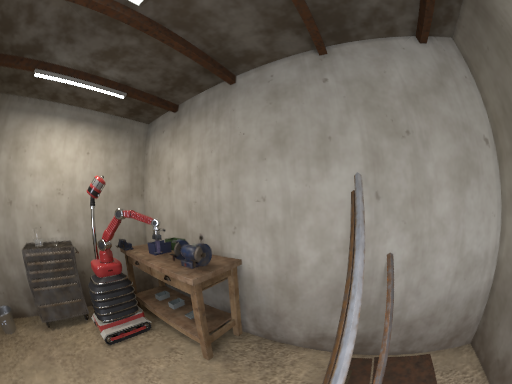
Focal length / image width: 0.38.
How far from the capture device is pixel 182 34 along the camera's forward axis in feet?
3.744

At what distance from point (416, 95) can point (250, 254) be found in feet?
6.455

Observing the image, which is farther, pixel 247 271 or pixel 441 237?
pixel 247 271

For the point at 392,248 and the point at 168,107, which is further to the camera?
the point at 168,107

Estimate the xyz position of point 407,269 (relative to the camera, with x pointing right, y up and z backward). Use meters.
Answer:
(1.101, -0.563, -1.018)

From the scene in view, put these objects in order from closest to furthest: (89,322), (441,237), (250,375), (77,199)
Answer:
(441,237)
(250,375)
(89,322)
(77,199)

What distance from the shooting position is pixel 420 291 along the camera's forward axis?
3.062ft

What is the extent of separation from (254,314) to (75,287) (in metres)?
2.055

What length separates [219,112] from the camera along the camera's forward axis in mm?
1950

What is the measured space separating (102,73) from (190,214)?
1.929 m

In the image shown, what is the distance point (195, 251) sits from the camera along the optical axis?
141.0 centimetres

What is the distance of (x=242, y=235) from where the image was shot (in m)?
1.747

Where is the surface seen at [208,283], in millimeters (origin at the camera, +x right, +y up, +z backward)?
(-385, -741, -1412)

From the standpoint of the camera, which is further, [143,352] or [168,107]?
[168,107]

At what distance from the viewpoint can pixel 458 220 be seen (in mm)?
822

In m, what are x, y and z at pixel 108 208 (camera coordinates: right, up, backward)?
(-2.106, -0.236, -2.189)

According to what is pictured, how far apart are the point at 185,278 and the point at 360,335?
150.4 cm

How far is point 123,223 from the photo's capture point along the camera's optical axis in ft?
7.817

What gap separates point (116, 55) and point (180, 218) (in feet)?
6.454

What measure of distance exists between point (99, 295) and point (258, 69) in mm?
2778

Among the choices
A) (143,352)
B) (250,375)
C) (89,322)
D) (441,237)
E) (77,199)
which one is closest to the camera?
(441,237)

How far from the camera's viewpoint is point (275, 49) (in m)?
1.443

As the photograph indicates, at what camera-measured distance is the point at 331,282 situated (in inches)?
51.76
